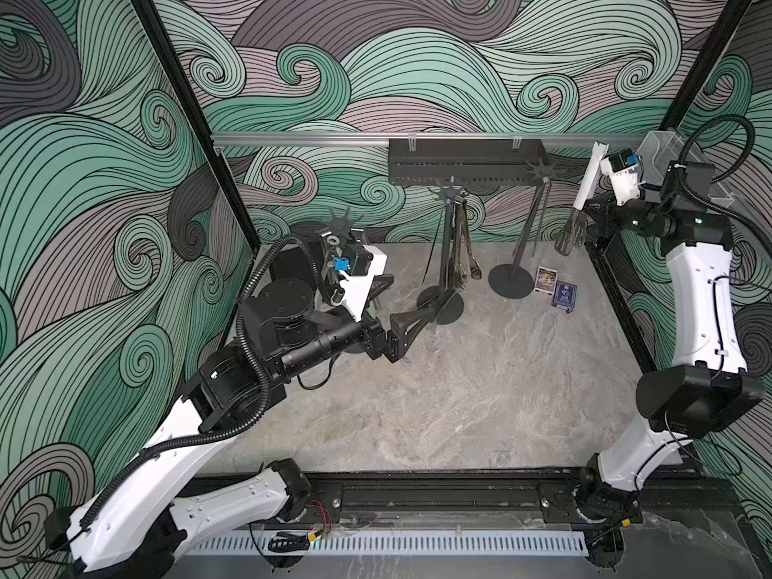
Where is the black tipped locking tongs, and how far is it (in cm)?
(460, 208), 75.3 cm
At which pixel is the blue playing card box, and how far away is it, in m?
(564, 296), 1.077 m
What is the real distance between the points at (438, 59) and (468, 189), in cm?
38.9
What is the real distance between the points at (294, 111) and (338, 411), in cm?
76.6
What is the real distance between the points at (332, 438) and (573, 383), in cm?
60.6
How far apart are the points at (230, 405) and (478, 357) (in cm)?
70.4
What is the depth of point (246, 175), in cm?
107.7
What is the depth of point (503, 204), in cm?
117.0
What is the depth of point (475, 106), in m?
0.924
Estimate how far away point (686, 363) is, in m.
0.464
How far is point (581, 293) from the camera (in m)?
1.109
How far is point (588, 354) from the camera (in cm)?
97.7
